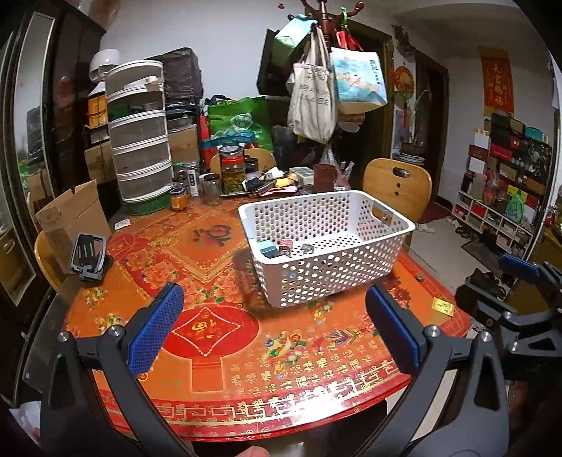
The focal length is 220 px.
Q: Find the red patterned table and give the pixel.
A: [218, 355]
